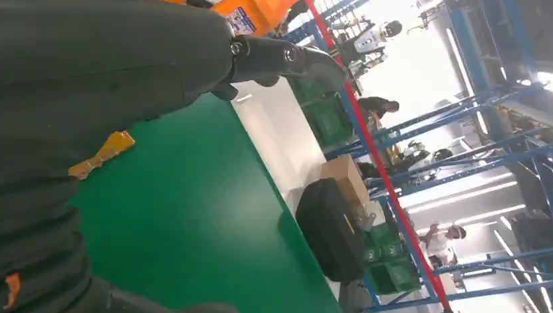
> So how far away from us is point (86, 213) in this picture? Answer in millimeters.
301
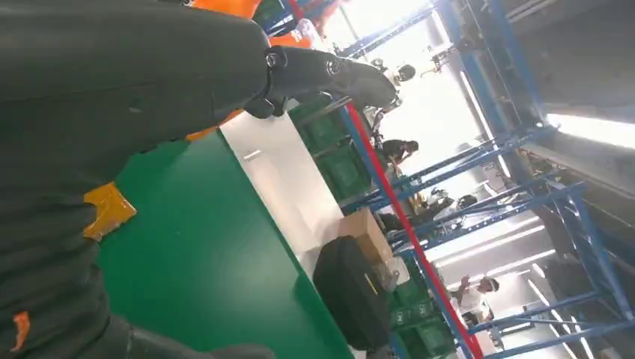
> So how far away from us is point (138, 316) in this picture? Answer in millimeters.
344
